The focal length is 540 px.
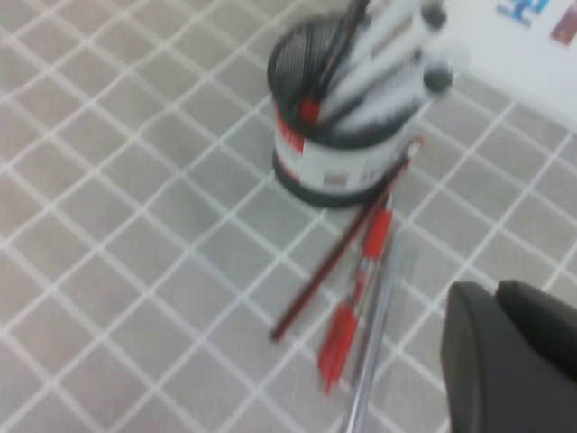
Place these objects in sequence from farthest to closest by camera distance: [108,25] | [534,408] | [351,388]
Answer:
[108,25] > [351,388] > [534,408]

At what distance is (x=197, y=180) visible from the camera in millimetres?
405

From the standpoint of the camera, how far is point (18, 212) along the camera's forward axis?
392mm

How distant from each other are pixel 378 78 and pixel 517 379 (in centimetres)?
25.8

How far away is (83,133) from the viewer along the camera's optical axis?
424 millimetres

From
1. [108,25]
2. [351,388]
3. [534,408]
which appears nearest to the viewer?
[534,408]

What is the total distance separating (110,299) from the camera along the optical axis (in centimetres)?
36.2

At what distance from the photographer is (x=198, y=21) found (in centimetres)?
47.8

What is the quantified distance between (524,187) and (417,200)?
0.079 meters

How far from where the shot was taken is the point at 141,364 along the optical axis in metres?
0.343

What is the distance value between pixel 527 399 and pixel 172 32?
0.463 meters

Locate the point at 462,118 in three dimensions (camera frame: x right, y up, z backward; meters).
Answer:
(0.143, 0.082, -0.433)

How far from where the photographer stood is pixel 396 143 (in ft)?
1.119

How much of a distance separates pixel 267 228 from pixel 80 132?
167mm

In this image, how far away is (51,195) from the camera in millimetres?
398

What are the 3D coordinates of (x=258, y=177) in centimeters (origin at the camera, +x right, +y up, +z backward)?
(-1.7, 3.4, -40.6)

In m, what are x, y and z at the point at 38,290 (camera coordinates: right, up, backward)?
(-0.161, -0.045, -0.365)

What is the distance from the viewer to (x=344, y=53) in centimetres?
32.1

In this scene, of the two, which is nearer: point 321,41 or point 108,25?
point 321,41

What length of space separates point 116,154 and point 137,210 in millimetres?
52

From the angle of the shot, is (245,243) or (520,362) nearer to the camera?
(520,362)

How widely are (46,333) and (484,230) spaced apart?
0.303m

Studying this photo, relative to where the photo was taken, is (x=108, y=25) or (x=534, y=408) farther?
(x=108, y=25)
